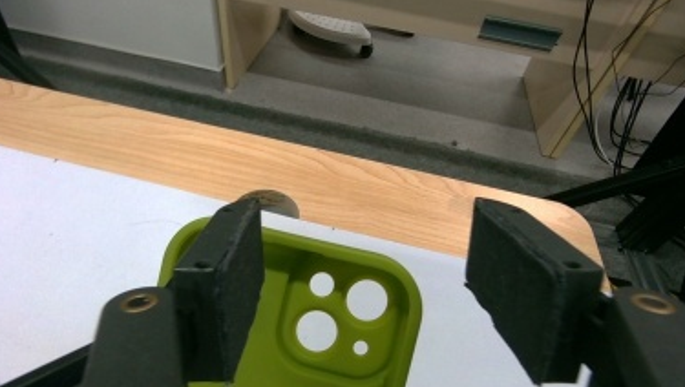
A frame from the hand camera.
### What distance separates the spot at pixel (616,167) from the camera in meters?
1.38 metres

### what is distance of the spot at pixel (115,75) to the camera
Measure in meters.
1.47 metres

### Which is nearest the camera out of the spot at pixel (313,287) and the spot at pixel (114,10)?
the spot at pixel (313,287)

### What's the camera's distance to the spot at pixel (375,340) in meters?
0.12 metres

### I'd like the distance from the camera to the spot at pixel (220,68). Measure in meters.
1.41 metres

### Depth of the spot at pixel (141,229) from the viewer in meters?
0.24 metres

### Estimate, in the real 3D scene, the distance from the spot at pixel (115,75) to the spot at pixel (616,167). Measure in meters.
1.83 metres

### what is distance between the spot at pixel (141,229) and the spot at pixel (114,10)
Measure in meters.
1.40 metres

